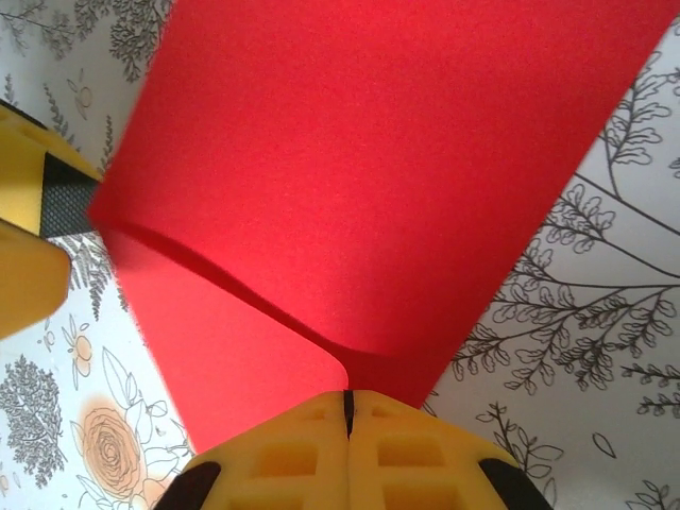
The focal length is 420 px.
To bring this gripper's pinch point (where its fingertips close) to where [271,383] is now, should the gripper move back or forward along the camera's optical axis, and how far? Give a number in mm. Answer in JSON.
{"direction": "forward", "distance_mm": 27}

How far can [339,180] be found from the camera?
10.4cm

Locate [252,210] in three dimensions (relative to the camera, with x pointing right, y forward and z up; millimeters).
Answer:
(-25, 115, 12)

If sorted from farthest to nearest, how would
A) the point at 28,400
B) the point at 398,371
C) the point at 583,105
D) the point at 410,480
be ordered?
the point at 28,400
the point at 398,371
the point at 583,105
the point at 410,480

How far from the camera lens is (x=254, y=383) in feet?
0.40

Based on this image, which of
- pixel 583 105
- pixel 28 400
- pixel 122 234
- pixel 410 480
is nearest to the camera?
pixel 410 480

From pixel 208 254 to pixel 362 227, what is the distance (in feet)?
0.16

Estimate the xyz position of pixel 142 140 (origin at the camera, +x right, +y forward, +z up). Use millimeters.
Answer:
(-60, 123, 34)

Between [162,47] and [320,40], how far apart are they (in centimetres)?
5.2

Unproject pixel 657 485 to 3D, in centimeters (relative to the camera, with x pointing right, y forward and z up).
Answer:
(6.3, 8.3, -4.6)

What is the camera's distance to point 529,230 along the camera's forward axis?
89 millimetres

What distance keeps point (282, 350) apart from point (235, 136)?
2.40 inches

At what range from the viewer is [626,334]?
83 millimetres

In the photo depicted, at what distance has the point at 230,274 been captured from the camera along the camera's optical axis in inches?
4.73

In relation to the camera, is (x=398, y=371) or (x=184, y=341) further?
(x=184, y=341)

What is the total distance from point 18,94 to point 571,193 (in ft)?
0.71

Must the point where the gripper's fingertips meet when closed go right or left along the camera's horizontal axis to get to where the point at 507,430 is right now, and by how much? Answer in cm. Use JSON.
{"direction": "right", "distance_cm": 3.7}

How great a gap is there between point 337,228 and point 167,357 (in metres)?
0.08

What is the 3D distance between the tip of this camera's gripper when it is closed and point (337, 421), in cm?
1.8

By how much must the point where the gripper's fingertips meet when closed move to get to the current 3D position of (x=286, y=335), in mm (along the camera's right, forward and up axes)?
(-17, 22, 13)

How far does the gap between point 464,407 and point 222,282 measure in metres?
0.07

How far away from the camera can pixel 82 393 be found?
174mm

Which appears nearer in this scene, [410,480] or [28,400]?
[410,480]

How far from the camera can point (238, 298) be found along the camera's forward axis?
0.12 m

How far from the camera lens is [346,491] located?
0.187 ft

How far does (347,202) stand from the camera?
10.4cm

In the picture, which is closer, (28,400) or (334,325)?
(334,325)
